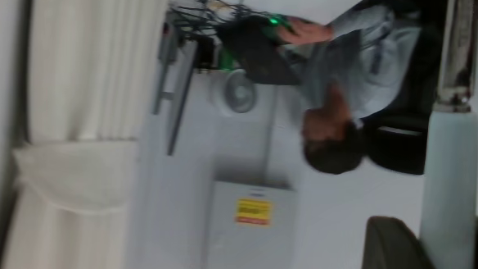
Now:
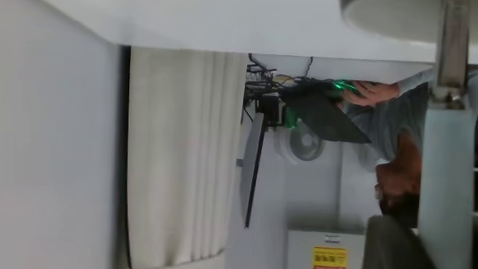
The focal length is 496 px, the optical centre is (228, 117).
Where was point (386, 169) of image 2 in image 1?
[313, 114]
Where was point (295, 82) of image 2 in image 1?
[231, 14]
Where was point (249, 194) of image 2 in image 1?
[175, 124]
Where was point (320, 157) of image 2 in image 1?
[253, 110]
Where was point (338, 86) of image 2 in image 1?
[273, 21]
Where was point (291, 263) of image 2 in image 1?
[215, 214]
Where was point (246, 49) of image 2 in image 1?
out of view
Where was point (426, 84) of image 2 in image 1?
[360, 33]
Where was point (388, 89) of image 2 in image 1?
[321, 30]
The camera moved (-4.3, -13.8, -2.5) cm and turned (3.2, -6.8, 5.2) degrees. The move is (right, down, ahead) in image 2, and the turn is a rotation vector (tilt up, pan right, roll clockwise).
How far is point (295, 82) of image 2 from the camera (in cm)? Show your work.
In image 1: (231, 14)
Lens distortion: small
Corrected for the turn = (231, 14) rotated by (-3.2, 6.8, -5.2) degrees = (282, 39)
Shift in y = 39 - 82 = -43 px
Pixels from centre = 39 - 117 = -78 px
Depth = (focal length * move down - pixels from centre * move ahead) / shift = (496 * (-13.8) - (-78) * (-2.5)) / (-43) = (-6844.8 - 195) / (-43) = -7039.8 / (-43) = 163.7 cm
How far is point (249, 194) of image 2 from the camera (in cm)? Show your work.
In image 1: (175, 124)
Lens distortion: small
Corrected for the turn = (175, 124) rotated by (-3.2, 6.8, -5.2) degrees = (236, 154)
Shift in y = 154 - 194 = -40 px
Pixels from centre = 154 - 117 = 37 px
Depth = (focal length * move down - pixels from centre * move ahead) / shift = (496 * (-13.8) - 37 * (-2.5)) / (-40) = (-6844.8 - (-92.5)) / (-40) = -6752.3 / (-40) = 168.8 cm
